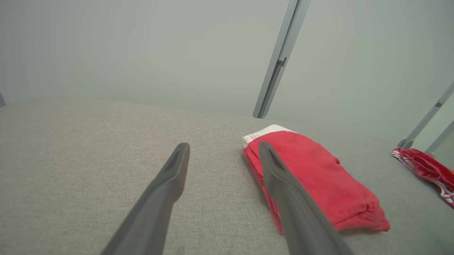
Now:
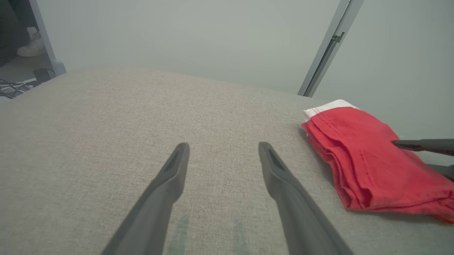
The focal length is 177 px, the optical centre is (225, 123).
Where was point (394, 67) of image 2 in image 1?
[333, 86]
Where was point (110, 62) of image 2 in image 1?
[54, 91]
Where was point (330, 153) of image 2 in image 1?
[262, 178]
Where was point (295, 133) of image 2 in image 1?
[237, 159]
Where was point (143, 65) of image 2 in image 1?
[92, 93]
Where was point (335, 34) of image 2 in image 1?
[278, 59]
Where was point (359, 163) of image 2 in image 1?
hidden
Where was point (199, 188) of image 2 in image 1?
hidden
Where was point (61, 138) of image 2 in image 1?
out of view
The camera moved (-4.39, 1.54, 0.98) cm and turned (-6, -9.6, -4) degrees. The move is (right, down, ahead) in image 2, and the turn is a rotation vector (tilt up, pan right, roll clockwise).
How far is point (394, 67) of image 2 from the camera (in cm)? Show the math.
Match in image 1: (333, 86)
Lens distortion: too large to triangulate
Depth by eye ≈ 63.7 cm
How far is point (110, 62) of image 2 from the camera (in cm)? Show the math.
Match in image 1: (54, 91)
Lens distortion: too large to triangulate
Depth by eye ≈ 64.1 cm
